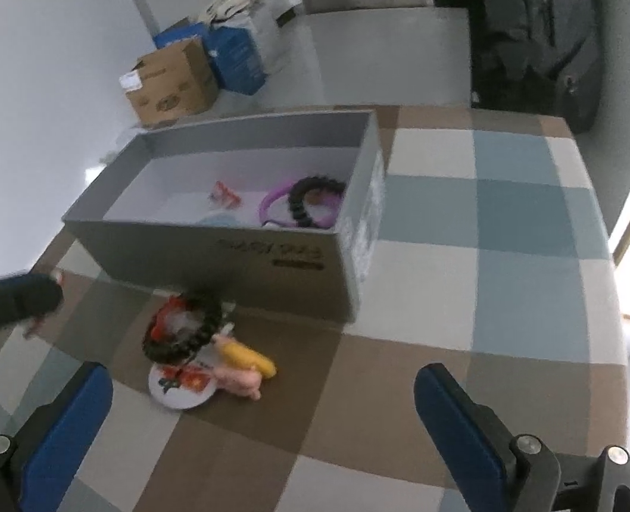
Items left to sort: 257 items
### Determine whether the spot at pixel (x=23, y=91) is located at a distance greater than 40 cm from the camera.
Yes

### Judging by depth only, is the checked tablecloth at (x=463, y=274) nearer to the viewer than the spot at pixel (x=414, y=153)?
Yes

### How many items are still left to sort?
There are 257 items left to sort.

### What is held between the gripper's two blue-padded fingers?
Nothing, it's empty

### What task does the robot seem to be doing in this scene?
It seems to be sorting small items between the table and an open box.

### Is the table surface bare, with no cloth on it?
No, it isn't bare

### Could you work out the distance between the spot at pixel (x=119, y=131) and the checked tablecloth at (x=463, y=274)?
125.7 cm

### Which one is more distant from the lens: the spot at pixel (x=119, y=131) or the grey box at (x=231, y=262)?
The spot at pixel (x=119, y=131)

